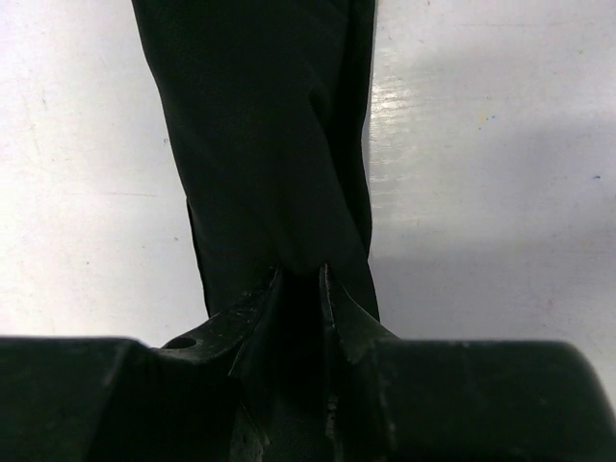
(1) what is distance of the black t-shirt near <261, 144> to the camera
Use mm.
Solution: 125 millimetres
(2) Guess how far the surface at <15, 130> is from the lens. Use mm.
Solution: 203 millimetres
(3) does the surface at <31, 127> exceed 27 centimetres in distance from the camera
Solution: no
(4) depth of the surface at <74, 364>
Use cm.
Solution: 3.3 centimetres
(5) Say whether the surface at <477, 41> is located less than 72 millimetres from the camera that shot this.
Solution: no
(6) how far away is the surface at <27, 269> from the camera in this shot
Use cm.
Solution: 22.4 centimetres
